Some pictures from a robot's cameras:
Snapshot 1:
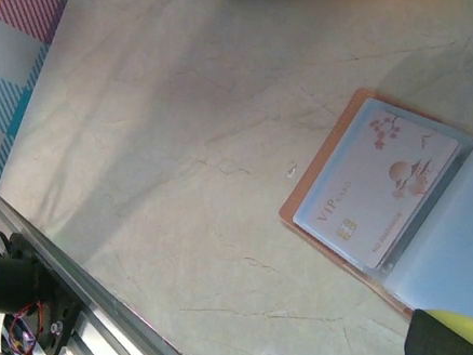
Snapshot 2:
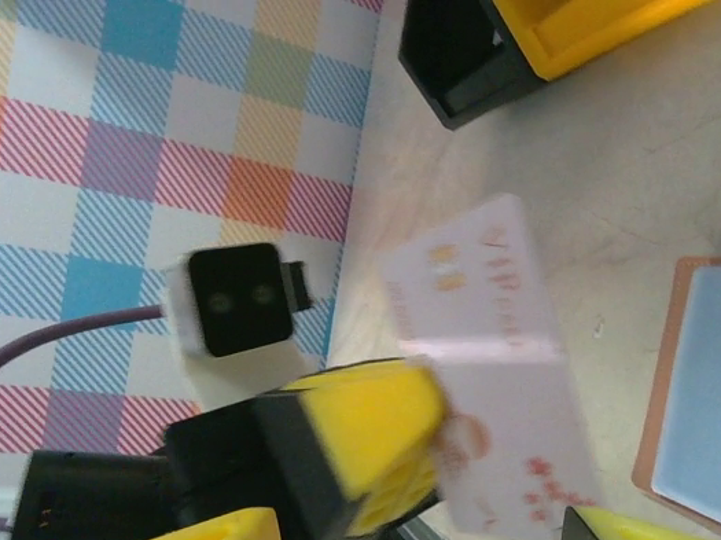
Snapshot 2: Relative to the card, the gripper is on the left.
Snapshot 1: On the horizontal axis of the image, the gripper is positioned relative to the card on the left.
